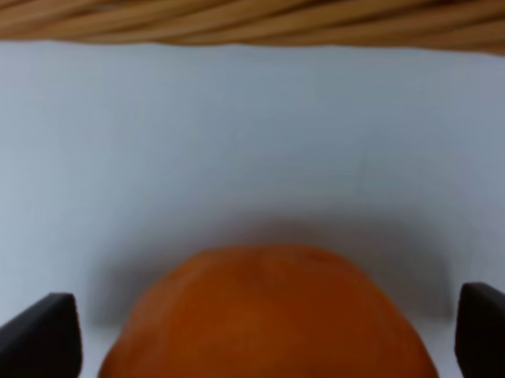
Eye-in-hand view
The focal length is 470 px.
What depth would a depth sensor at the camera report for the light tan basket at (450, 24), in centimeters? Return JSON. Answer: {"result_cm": 12.7}
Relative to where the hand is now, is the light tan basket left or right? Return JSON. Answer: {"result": "right"}
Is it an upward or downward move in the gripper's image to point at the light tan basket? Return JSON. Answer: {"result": "up"}
